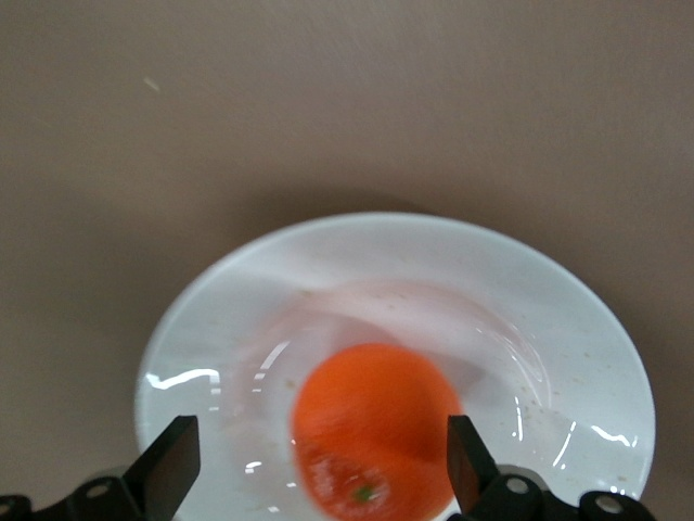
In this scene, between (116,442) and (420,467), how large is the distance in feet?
0.610

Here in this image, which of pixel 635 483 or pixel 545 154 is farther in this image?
pixel 635 483

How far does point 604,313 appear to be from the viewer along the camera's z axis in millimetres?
165

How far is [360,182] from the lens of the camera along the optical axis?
0.179 meters

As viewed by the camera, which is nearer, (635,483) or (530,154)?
(530,154)

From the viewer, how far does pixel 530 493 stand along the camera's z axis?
0.100m

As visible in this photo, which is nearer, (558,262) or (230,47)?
(230,47)

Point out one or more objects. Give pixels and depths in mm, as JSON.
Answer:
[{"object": "small bright orange fruit", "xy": [375, 445], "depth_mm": 158}]

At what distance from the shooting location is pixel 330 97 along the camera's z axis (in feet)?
0.549

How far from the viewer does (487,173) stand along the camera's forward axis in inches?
6.81

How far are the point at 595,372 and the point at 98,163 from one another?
23.5 cm

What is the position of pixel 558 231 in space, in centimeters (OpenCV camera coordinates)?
(8.9, -1.4, 17.9)

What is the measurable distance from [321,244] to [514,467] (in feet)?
0.458

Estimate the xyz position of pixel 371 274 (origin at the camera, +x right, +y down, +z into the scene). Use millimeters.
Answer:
(9, 4, 181)

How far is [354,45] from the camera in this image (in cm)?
16.0

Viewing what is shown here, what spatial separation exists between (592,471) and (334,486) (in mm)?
129

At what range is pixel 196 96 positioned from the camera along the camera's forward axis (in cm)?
17.1

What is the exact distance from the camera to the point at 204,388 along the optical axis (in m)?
0.205
